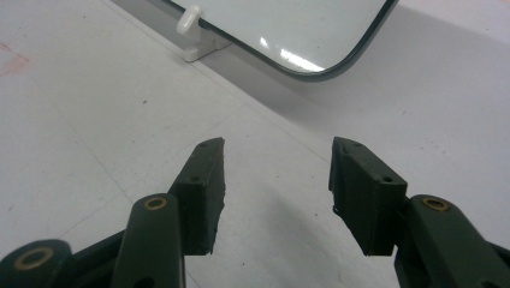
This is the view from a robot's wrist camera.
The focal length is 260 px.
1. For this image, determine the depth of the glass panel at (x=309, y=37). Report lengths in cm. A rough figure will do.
15
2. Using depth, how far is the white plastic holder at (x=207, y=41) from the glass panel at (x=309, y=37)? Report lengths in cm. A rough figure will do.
9
